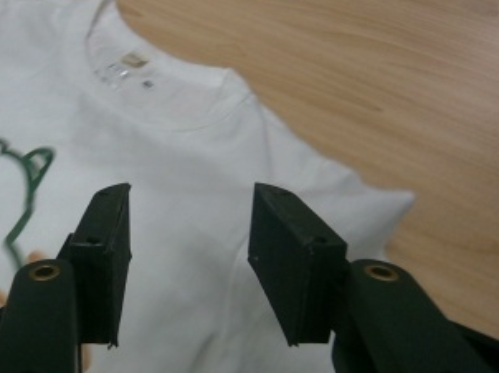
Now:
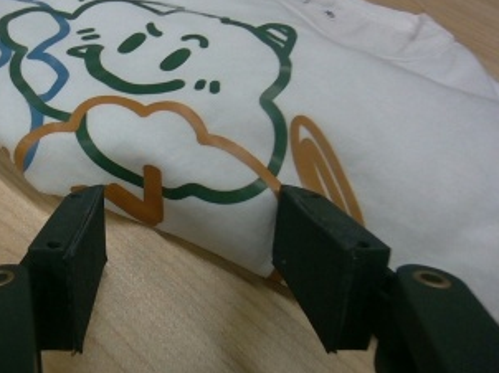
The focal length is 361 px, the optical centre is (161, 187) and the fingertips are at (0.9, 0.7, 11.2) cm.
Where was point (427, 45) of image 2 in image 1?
[223, 105]
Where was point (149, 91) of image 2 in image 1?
out of view
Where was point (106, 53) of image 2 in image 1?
out of view
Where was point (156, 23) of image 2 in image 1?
out of view
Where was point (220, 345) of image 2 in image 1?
out of view
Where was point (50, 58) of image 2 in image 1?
out of view
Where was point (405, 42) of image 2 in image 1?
[213, 100]
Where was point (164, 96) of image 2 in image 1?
out of view
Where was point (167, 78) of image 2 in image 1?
out of view
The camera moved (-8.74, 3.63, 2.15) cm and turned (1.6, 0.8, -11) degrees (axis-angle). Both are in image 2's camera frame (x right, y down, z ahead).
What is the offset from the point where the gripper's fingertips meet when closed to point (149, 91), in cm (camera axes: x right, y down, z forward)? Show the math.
Same point in image 1: out of view, so can't triangulate
Depth by eye ≈ 11.0 cm
Right of the camera = (x − centre x) × depth / focal length = (149 − 161) × 11.0 / 361 = -0.4 cm
Down from the camera = (y − centre y) × depth / focal length = (91 − 187) × 11.0 / 361 = -2.9 cm
From the fingertips = (right, down, depth) − fingertips = (-0.4, -2.9, 11.0) − (0.9, 0.7, 11.2) = (-1.3, -3.6, -0.2) cm
Would closing now pinch that exact spot? no
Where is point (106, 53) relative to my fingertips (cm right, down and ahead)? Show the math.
Same point in image 1: out of view, so can't triangulate
Depth by eye ≈ 12.0 cm
Right of the camera = (x − centre x) × depth / focal length = (106 − 161) × 12.0 / 361 = -1.8 cm
Down from the camera = (y − centre y) × depth / focal length = (53 − 187) × 12.0 / 361 = -4.5 cm
From the fingertips = (right, down, depth) − fingertips = (-1.8, -4.5, 12.0) − (0.9, 0.7, 11.2) = (-2.7, -5.2, 0.8) cm
Would closing now pinch that exact spot? no
